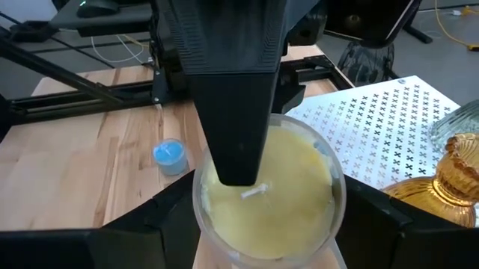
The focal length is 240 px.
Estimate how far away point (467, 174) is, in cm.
12.9
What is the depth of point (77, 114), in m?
0.527
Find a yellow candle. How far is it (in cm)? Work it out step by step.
Position in the image: (272, 221)
Opposite edges: (217, 233), (327, 167)
Size in pixels = √((327 − 217)² + (233 − 167)²) = 128 px
Real size ≈ 4.4 cm
Depth = focal length × real size / size in pixels = 240 × 4.4 / 128 = 8.2 cm
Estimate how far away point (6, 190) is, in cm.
39.9
